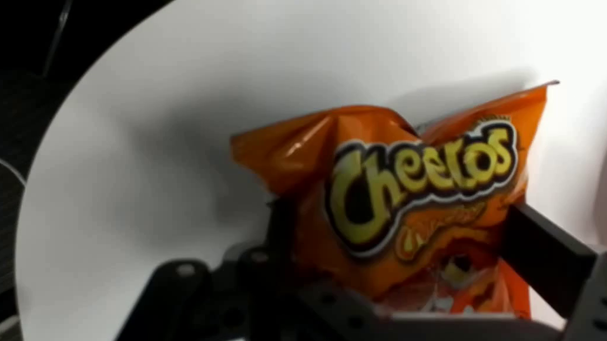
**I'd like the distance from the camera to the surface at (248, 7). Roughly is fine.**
~17 centimetres.

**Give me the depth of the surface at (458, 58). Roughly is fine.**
~17 centimetres.

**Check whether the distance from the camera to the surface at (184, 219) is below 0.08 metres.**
No.

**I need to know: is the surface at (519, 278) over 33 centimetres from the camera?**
No.

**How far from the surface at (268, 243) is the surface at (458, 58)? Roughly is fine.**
~10 centimetres.

